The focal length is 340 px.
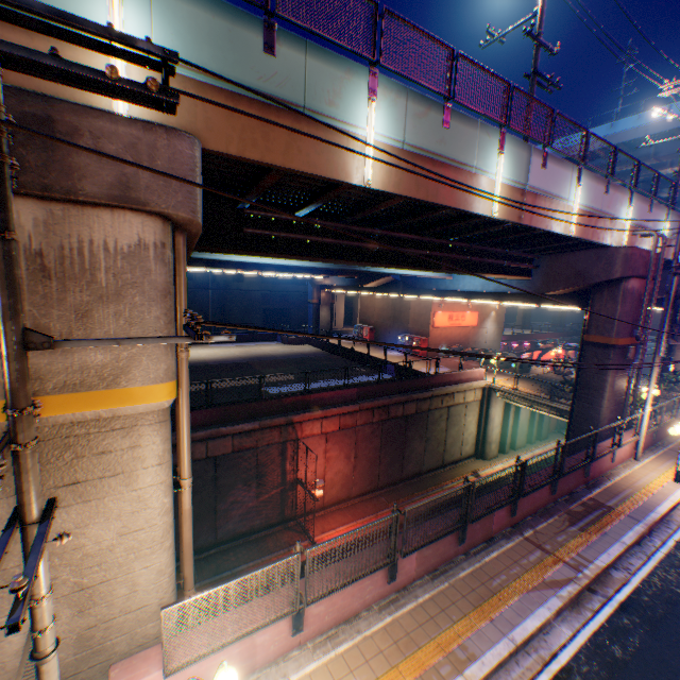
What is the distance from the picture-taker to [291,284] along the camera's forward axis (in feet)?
172

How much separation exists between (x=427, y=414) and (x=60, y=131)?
22.7 metres

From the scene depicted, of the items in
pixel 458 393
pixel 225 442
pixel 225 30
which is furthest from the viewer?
pixel 458 393

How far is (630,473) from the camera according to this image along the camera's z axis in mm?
13727

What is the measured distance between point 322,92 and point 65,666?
38.8 feet

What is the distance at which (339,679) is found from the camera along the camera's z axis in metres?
6.06

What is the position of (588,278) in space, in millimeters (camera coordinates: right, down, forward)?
(11937, -2940, 16359)

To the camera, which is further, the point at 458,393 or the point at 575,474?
the point at 458,393

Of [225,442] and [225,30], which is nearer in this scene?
[225,30]

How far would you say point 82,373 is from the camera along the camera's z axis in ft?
17.3

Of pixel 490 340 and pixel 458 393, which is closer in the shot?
pixel 458 393

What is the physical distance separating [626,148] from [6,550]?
58.3 m

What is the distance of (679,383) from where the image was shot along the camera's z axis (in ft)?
80.4

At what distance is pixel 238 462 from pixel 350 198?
521 inches

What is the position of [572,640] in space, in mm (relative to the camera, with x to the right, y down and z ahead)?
(4886, 6318, 7156)

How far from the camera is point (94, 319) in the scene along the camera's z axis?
5234mm

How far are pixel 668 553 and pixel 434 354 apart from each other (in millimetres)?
25384

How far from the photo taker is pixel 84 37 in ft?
11.7

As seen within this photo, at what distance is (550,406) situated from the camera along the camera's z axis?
22406mm

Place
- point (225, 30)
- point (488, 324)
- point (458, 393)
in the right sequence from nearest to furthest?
point (225, 30)
point (458, 393)
point (488, 324)

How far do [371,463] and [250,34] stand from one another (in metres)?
20.5

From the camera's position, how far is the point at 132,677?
5.07m

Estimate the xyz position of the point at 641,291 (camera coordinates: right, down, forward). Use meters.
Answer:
(14.59, -2.34, 16.47)
